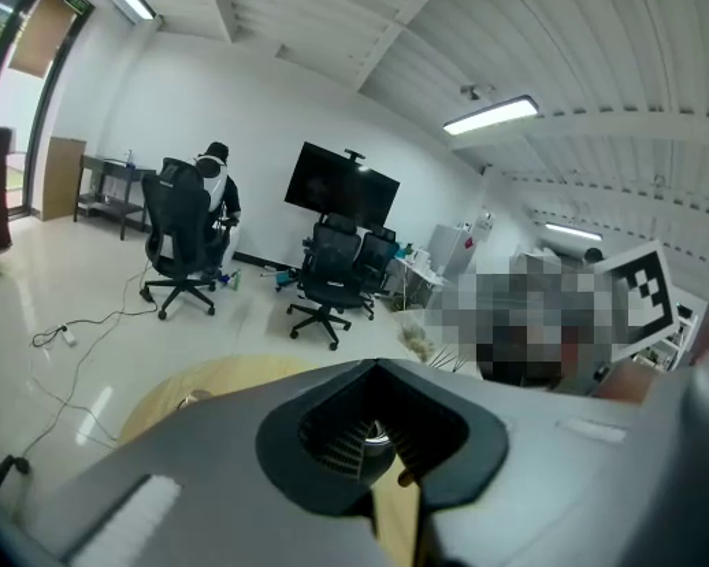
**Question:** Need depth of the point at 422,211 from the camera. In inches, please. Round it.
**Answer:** 118 inches

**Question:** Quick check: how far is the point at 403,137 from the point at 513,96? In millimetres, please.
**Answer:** 1587 millimetres

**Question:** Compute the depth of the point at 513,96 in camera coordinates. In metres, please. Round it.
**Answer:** 1.19 metres

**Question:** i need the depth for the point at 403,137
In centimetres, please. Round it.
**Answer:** 250 centimetres

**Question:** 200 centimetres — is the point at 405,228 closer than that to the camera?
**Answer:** nope

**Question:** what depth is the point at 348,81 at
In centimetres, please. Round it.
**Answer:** 201 centimetres

